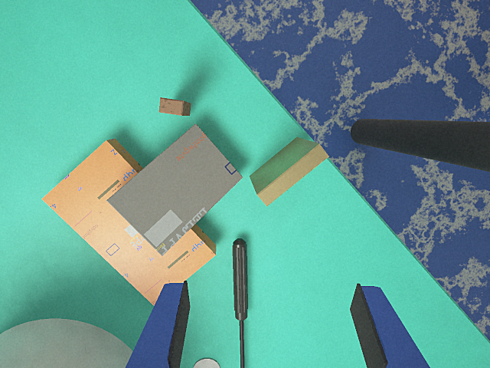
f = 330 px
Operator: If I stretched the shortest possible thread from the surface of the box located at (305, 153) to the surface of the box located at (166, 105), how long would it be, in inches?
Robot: Approximately 3 inches.
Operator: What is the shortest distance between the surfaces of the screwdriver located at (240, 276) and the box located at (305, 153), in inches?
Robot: Approximately 2 inches.
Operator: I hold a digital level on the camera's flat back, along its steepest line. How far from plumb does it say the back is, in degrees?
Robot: Approximately 78°.
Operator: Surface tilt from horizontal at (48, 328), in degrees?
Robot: Approximately 87°.
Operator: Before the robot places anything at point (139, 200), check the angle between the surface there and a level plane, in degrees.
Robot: Approximately 21°.
